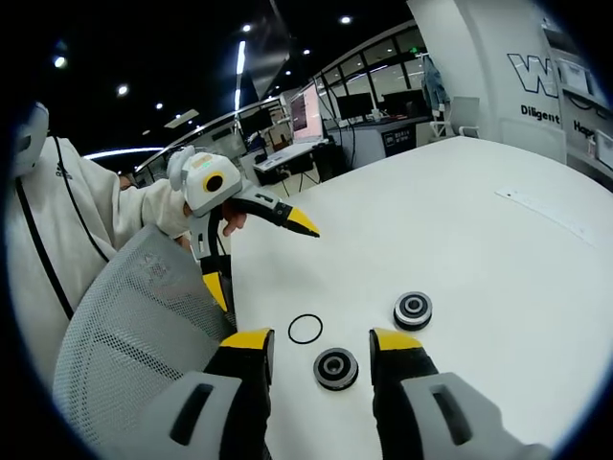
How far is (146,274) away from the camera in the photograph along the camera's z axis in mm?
196

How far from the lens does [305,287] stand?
11.34 inches

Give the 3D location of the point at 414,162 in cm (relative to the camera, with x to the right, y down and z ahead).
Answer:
(32.9, -24.4, 59.0)

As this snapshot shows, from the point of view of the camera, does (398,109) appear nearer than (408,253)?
No

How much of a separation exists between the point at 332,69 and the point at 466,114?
394.1 centimetres

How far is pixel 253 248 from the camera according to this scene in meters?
0.428

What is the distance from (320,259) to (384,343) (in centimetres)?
24.9

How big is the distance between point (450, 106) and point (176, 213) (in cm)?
259.7

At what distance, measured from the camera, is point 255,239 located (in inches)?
18.31

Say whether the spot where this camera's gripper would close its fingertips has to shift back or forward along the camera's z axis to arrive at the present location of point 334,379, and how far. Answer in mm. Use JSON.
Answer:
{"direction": "forward", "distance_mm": 25}

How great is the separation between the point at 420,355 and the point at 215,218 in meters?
0.276

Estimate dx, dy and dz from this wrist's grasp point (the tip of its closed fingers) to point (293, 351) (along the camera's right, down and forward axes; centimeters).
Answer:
(-3.0, 7.2, 8.0)

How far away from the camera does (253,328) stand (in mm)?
249

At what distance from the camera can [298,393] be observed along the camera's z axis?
0.159 metres

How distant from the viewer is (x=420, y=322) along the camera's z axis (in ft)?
0.565

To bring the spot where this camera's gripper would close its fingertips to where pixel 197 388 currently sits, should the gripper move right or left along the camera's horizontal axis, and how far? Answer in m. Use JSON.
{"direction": "left", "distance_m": 0.047}

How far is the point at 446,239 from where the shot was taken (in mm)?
272

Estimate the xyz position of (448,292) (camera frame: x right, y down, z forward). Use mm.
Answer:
(161, 69, 200)

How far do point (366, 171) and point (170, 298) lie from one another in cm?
62.8

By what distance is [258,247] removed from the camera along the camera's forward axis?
427 millimetres

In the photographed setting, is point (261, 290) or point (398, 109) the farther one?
point (398, 109)

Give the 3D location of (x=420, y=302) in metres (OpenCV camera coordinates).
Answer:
(0.111, 0.071, 0.186)

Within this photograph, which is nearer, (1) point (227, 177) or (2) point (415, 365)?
(2) point (415, 365)

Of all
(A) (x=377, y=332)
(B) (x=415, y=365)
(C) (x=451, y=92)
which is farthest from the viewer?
(C) (x=451, y=92)

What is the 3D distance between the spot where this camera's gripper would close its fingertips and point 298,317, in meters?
0.130

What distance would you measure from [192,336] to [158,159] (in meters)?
6.265

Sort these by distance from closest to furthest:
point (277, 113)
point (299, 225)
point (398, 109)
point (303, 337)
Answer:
point (303, 337), point (299, 225), point (398, 109), point (277, 113)
